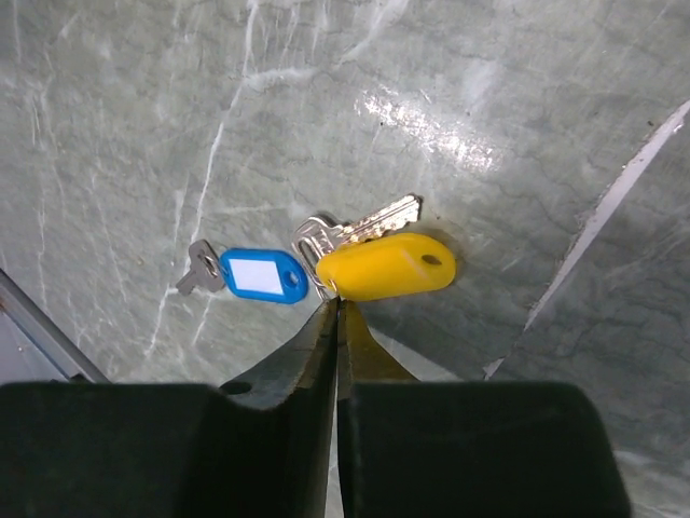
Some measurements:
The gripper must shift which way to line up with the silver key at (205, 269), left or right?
left
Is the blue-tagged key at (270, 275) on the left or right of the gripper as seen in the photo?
left
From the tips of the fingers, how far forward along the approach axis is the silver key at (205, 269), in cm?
4.1 centimetres
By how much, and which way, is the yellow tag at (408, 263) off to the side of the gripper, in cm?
right: 2.1 centimetres
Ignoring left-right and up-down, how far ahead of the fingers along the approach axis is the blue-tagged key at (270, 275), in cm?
2.0 centimetres
